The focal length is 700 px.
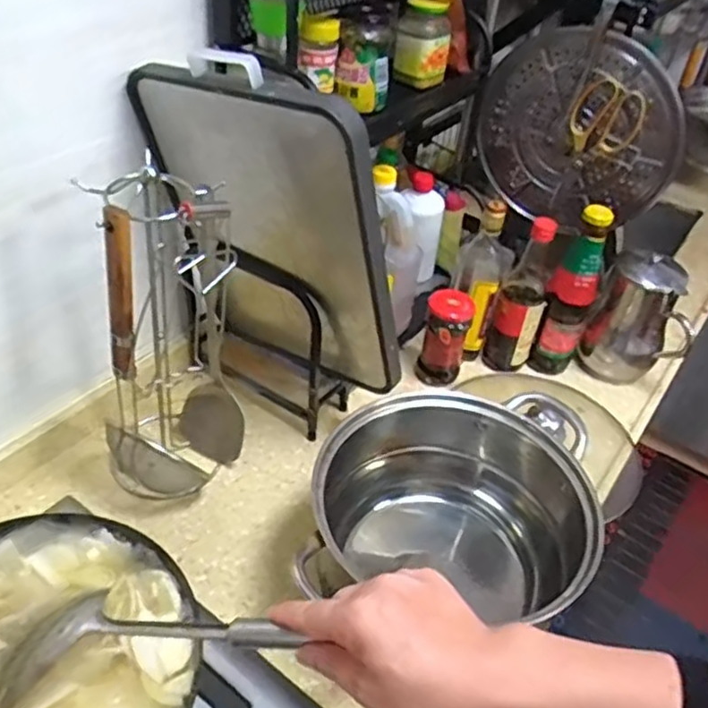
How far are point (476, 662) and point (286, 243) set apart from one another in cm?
49.5

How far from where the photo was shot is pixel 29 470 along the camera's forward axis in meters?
0.85

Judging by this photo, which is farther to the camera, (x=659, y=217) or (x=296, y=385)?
(x=659, y=217)

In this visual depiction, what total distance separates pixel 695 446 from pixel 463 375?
4.349 feet

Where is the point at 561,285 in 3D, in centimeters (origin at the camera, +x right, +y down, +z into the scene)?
(30.2, -10.0, 101.6)

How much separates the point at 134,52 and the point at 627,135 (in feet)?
2.34

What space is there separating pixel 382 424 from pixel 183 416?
0.864 feet

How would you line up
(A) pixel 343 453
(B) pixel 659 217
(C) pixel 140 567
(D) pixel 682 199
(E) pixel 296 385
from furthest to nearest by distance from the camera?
(D) pixel 682 199 → (B) pixel 659 217 → (E) pixel 296 385 → (A) pixel 343 453 → (C) pixel 140 567

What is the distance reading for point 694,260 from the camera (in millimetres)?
1550

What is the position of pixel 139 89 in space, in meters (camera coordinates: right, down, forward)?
(-0.227, -0.281, 0.730)

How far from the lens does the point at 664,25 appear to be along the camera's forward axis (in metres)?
1.70

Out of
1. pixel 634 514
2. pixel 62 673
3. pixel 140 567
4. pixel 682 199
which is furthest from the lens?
pixel 634 514

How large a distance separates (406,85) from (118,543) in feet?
2.39

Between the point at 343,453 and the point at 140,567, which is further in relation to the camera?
the point at 343,453

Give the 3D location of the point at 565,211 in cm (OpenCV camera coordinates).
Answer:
(35.2, -23.7, 116.0)

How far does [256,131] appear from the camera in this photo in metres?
0.67

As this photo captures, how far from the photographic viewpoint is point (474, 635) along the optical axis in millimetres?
417

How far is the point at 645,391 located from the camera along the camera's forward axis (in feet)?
3.61

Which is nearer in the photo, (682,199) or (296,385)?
(296,385)

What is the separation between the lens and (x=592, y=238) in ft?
3.17

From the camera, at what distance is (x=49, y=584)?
607 mm

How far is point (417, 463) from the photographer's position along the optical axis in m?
0.82

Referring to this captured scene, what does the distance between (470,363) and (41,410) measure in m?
0.62
